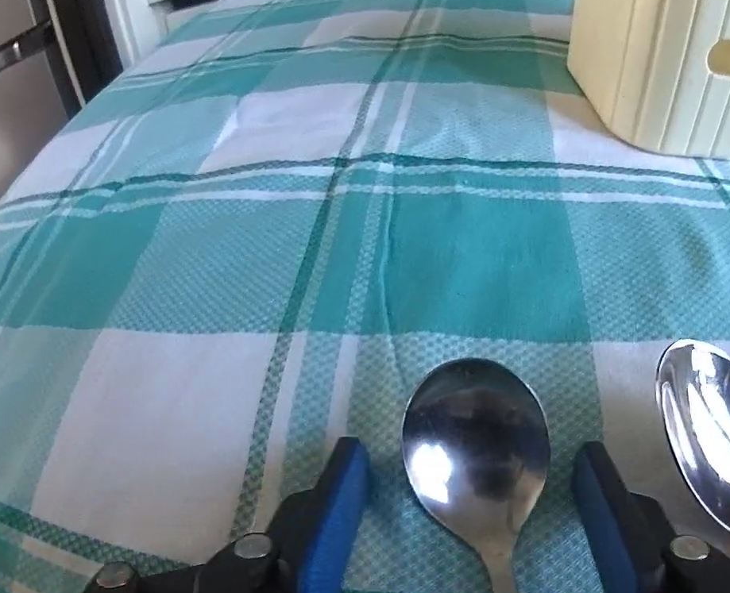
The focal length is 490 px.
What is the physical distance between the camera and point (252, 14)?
44.3 cm

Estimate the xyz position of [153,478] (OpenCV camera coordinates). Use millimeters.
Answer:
(-64, 50, 127)

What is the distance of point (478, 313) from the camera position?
149mm

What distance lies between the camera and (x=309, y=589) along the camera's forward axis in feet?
0.232

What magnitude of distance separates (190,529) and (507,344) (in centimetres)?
10.5

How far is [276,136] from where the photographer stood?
242 mm

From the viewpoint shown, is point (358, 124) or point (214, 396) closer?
point (214, 396)

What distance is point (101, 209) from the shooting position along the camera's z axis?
22.9 cm

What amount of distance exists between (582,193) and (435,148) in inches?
2.74

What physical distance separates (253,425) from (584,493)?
90 millimetres

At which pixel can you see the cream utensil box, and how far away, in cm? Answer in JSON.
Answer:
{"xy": [720, 59], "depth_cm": 15.6}

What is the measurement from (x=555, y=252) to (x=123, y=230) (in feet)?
0.618

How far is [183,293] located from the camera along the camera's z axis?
175 mm

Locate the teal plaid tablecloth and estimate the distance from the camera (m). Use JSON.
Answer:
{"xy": [235, 281], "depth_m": 0.175}

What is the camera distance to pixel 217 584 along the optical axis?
0.068 meters

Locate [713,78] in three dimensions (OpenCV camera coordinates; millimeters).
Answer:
(149, -104, 164)

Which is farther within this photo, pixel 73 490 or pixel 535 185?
pixel 535 185

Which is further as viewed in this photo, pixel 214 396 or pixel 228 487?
pixel 214 396

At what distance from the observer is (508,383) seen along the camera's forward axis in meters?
0.106

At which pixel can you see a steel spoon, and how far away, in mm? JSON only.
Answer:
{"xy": [477, 440], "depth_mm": 103}
